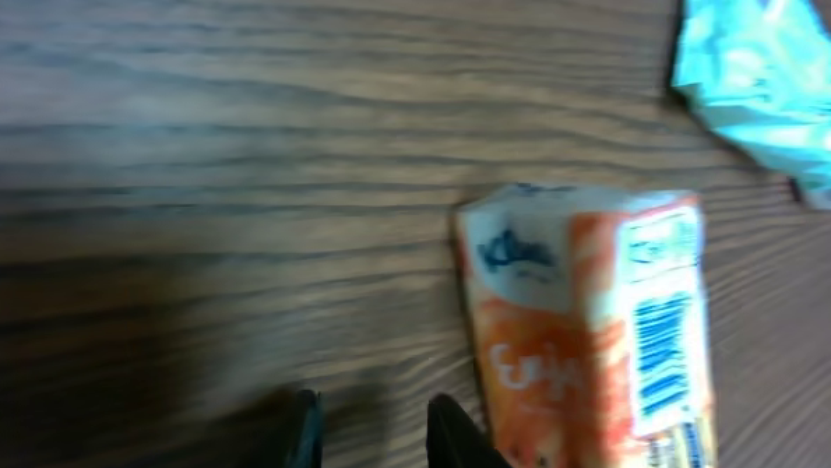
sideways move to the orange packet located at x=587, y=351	Right: 4 cm
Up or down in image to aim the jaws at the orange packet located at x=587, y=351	Up
